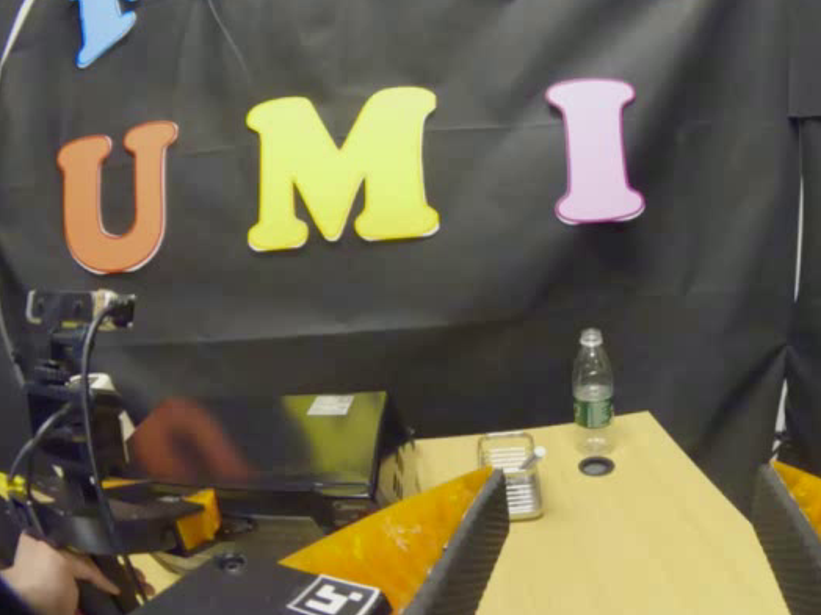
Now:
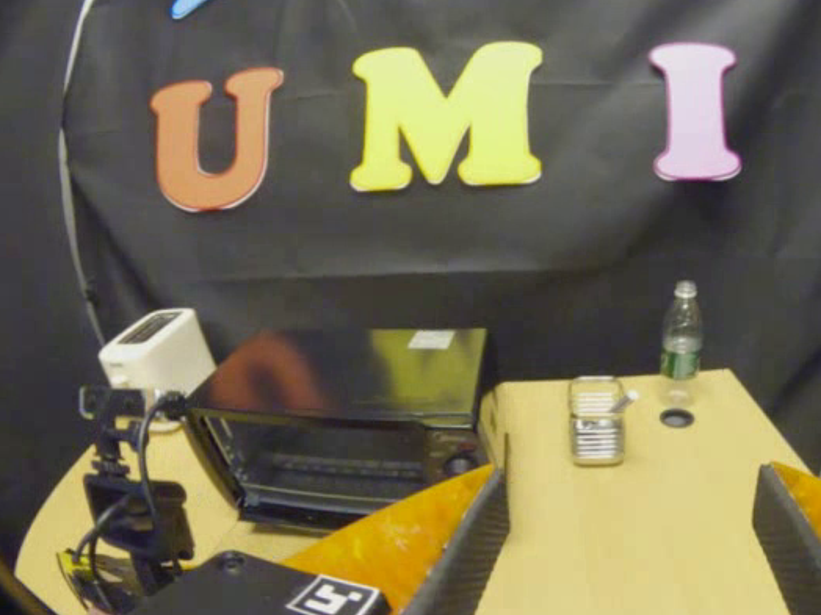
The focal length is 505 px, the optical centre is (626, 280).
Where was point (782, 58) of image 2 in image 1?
[683, 89]
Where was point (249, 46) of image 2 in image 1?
[147, 97]
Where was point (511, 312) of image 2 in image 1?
[415, 371]
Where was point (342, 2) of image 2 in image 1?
[236, 49]
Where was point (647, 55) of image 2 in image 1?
[544, 94]
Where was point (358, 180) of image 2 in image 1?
[255, 240]
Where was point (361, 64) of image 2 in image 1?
[254, 116]
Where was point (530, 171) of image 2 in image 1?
[428, 223]
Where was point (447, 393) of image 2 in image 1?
[347, 461]
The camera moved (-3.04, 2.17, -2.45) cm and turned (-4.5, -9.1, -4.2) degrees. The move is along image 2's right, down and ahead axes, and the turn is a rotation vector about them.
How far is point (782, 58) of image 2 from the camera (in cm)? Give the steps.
Match in image 1: (683, 89)
Lens distortion: too large to triangulate
Estimated depth ~ 93.8 cm
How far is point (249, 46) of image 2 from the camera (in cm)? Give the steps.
Match in image 1: (147, 97)
Lens distortion: too large to triangulate
Estimated depth ~ 66.0 cm
